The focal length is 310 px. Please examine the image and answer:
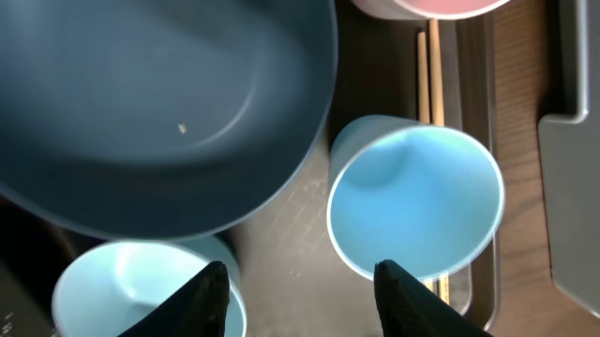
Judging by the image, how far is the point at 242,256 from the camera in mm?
235

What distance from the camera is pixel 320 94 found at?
15.5 cm

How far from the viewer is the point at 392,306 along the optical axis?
0.259 feet

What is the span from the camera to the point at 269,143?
7.30 inches

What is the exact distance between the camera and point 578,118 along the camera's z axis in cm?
17.6

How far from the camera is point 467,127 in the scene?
0.201 meters

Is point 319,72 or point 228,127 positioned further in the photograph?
point 228,127

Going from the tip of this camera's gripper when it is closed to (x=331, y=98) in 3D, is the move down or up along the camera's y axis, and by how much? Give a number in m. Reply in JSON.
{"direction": "up", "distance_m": 0.068}

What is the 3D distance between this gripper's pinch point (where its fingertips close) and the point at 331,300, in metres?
0.176

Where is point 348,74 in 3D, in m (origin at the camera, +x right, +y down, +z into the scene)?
(0.029, -0.060, 0.193)

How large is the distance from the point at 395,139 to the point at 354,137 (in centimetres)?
5.9

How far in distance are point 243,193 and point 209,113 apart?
0.058 m

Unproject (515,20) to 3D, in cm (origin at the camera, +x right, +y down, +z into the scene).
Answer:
(13.1, -9.2, 18.5)

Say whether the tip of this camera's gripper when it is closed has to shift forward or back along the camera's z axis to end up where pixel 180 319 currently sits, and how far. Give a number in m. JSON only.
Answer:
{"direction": "back", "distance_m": 0.034}

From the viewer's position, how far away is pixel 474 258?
0.780 ft

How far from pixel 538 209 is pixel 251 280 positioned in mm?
229

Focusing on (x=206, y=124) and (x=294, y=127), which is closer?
(x=294, y=127)

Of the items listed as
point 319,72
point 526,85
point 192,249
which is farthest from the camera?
point 526,85

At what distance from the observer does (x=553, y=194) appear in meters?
0.215

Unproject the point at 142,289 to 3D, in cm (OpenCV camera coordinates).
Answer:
(-12.8, 9.7, 24.1)

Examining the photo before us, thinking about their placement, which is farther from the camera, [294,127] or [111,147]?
[111,147]

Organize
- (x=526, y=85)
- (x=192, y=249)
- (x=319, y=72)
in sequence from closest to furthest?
(x=319, y=72)
(x=192, y=249)
(x=526, y=85)

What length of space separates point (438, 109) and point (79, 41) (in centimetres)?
22.8

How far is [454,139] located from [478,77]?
0.084 meters

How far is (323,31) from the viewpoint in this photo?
0.144 meters

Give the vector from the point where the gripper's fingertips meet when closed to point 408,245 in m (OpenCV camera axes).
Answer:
(0.058, 0.007, 0.067)

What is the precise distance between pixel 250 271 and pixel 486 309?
194 mm
